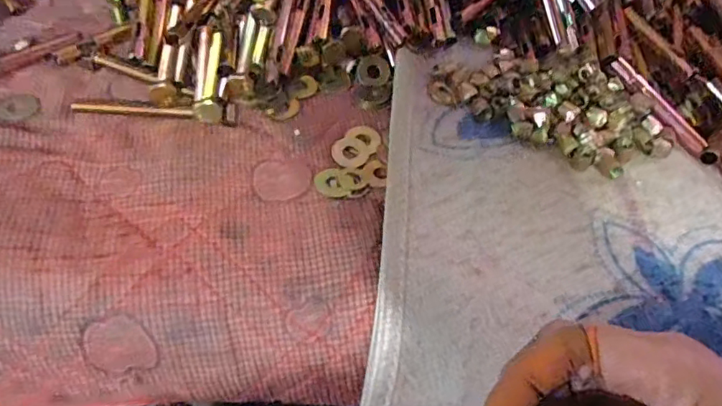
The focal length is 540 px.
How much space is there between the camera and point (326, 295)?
288 mm

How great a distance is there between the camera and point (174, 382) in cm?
29.2

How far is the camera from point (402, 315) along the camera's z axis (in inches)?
11.11

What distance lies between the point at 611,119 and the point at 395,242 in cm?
17.7

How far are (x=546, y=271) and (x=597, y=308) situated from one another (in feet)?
0.106

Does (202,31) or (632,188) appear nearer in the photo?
(632,188)

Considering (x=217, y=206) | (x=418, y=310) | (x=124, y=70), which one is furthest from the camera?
(x=124, y=70)

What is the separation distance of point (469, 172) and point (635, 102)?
0.453ft

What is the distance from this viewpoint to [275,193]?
1.069ft

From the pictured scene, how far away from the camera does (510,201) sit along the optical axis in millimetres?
327

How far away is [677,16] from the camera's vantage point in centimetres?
43.7

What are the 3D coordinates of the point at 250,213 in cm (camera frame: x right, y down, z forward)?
(-6.4, 0.6, 31.3)

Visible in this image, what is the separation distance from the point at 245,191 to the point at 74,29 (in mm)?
202

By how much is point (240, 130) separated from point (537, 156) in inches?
7.68

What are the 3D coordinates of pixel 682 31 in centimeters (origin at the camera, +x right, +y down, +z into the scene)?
(25.3, -13.5, 42.6)

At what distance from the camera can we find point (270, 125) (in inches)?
14.34

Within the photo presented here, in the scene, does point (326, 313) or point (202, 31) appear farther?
point (202, 31)

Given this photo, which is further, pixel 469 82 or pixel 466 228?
pixel 469 82

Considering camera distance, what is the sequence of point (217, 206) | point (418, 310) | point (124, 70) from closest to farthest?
point (418, 310) → point (217, 206) → point (124, 70)

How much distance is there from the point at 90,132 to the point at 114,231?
83 mm

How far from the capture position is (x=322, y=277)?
0.291m

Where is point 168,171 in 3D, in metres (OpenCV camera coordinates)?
(-0.115, -0.019, 0.324)

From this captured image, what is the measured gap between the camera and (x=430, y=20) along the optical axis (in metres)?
0.408
